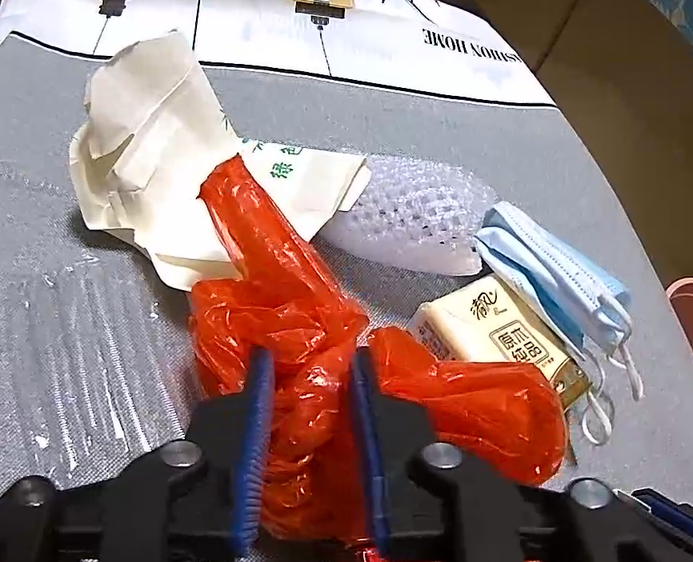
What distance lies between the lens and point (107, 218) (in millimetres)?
192

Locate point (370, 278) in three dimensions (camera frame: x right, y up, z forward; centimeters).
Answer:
(1.1, 0.1, 23.5)

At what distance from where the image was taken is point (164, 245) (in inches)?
7.30

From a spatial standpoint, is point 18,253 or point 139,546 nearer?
point 139,546

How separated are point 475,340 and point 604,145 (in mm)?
704

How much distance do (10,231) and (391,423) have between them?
0.608ft

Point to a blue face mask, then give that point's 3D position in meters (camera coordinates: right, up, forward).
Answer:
[562,268], at (0.099, 0.004, 0.210)

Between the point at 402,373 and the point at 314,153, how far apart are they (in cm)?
12.6

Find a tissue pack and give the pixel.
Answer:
(490,333)

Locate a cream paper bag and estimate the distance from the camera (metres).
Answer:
[154,148], 0.202 metres

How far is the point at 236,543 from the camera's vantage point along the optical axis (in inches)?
2.56

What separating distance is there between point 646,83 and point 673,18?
13.1 cm

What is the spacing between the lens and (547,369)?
196 mm

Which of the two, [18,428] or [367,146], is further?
[367,146]

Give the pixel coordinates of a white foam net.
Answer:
(410, 220)

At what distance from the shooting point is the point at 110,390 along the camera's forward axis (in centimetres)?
16.6

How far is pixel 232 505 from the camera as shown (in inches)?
2.78

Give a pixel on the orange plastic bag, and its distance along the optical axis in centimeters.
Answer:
[306,397], 11.9 centimeters

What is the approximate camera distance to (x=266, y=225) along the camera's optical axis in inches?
5.81

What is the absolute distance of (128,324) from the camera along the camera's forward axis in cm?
18.3

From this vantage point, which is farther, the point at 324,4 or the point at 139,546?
the point at 324,4

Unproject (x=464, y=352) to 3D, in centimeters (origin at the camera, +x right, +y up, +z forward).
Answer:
(4.8, -2.9, 19.5)
